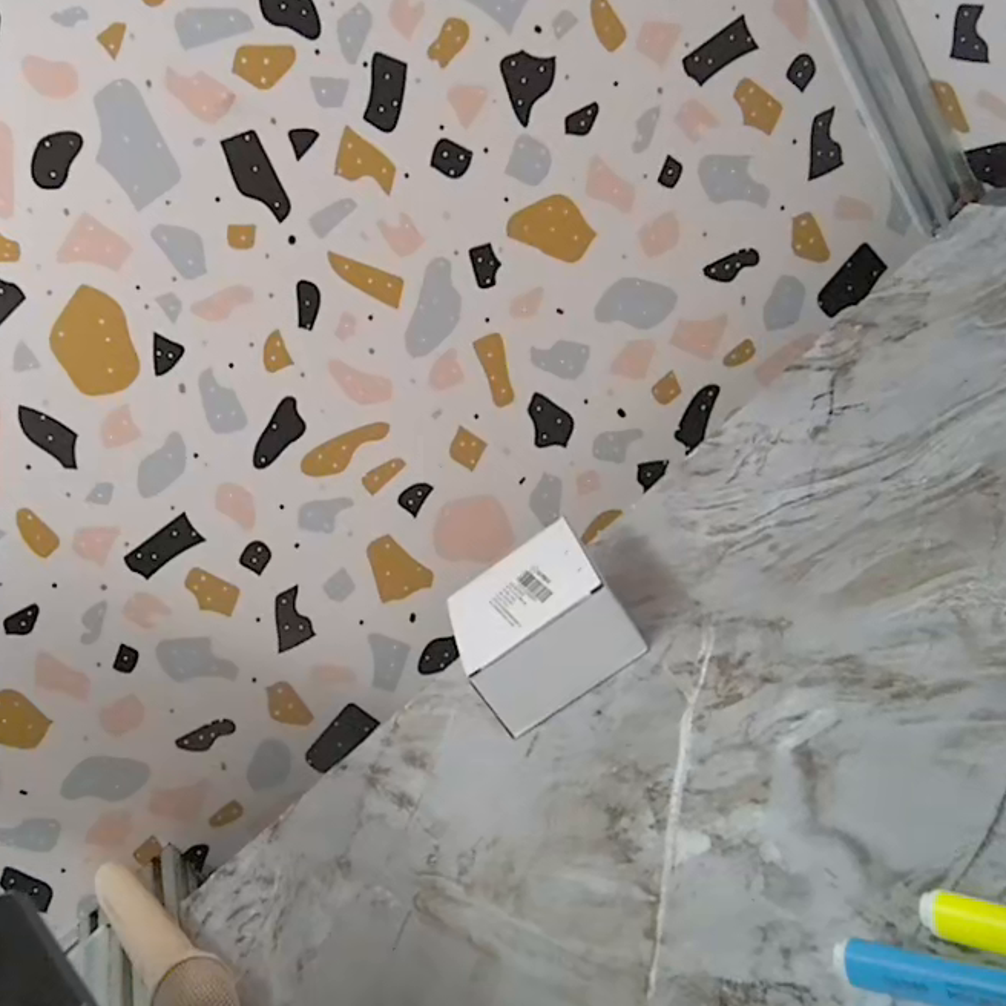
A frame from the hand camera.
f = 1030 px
**Question:** The white box: how wide?
**Answer:** 9cm.

**Question:** Distance of the white box from the lens?
**Answer:** 57cm.

